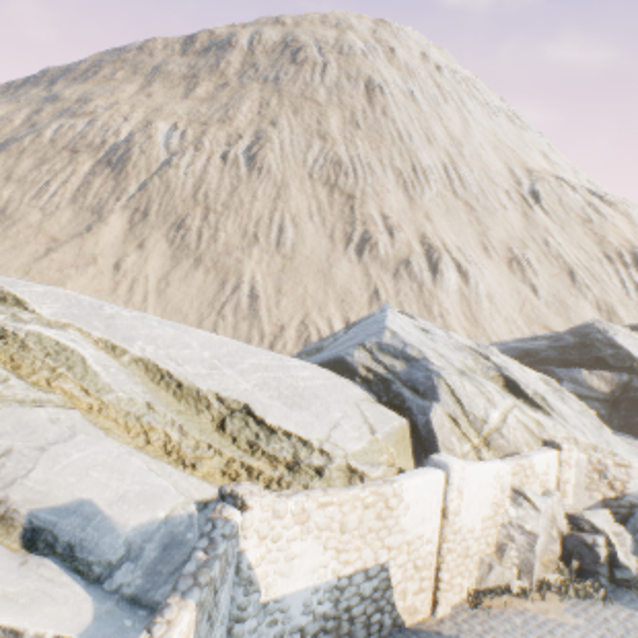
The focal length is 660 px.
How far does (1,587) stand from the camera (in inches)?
294

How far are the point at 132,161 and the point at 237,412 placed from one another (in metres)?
50.4

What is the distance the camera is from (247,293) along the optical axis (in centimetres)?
4958

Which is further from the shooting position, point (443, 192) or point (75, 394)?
point (443, 192)

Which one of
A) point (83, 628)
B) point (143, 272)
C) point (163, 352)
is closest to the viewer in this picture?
point (83, 628)

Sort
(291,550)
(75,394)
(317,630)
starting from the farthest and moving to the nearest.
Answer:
1. (75,394)
2. (317,630)
3. (291,550)

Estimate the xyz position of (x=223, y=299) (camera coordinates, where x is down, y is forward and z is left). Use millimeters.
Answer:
(-1716, 48921, 7228)

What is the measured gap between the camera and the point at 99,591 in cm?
866

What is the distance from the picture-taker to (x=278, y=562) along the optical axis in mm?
11991

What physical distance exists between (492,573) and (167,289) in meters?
36.1

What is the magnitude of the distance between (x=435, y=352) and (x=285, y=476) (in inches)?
408

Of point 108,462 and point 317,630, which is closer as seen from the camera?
point 108,462

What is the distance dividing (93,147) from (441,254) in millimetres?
36619

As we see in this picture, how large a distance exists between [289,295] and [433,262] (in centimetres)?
1315

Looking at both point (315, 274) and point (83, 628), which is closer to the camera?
point (83, 628)

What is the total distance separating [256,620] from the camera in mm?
11529

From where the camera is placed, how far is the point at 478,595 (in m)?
17.4

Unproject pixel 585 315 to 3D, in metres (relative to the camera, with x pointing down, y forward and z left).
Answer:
(-0.89, 57.38, -21.39)

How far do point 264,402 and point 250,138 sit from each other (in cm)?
5341

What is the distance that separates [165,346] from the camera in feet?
56.8

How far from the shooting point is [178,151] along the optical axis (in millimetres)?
63358

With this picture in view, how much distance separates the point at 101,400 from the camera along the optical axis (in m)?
14.9

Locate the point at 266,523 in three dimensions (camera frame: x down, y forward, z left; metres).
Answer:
(3.17, 11.39, 0.92)
